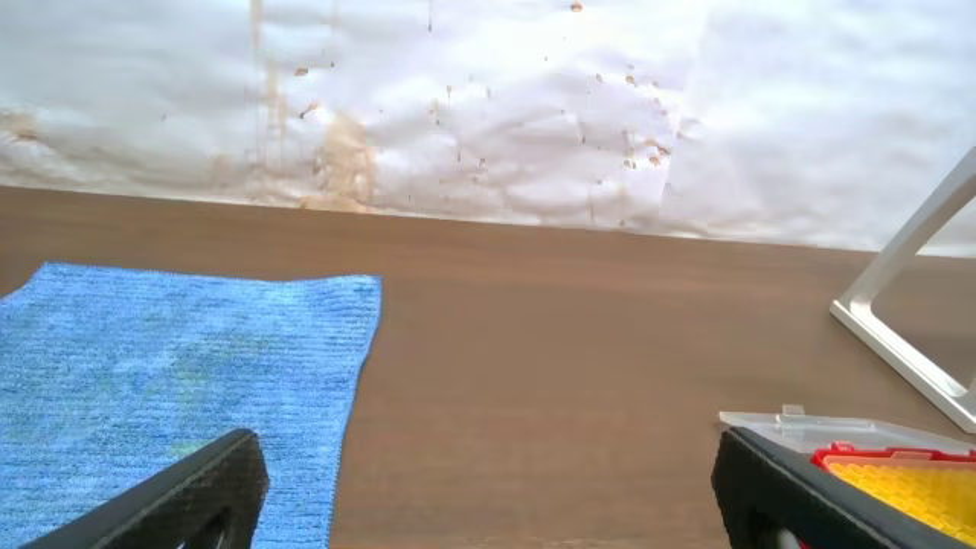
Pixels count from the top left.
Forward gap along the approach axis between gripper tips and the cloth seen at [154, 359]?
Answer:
19.8 cm
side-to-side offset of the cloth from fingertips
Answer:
Left by 24.2 cm
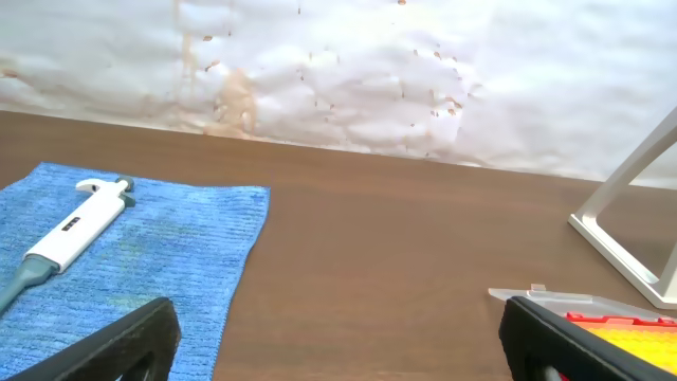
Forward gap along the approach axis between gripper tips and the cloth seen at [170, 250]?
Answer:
19.7 cm
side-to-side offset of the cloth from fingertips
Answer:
Left by 17.3 cm
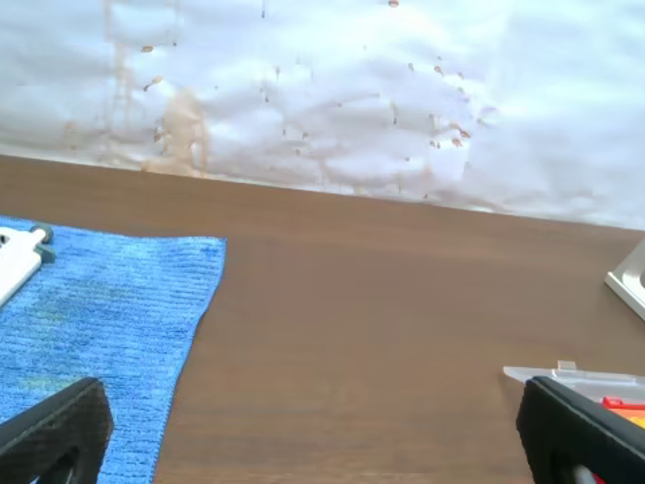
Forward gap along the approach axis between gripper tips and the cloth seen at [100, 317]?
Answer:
19.7 cm
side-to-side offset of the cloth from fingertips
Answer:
Left by 17.3 cm
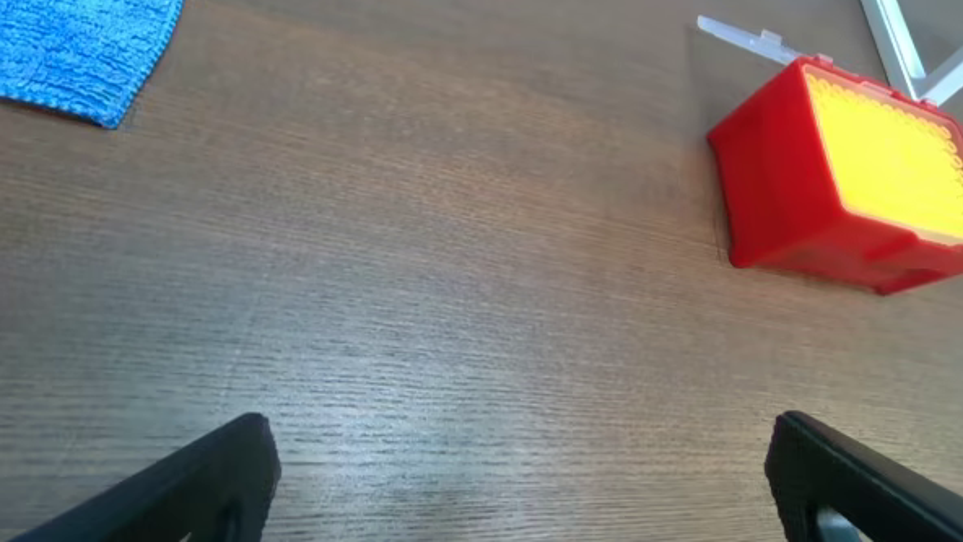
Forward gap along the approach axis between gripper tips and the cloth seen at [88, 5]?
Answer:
11.4 cm
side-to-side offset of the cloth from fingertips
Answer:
Left by 14.9 cm
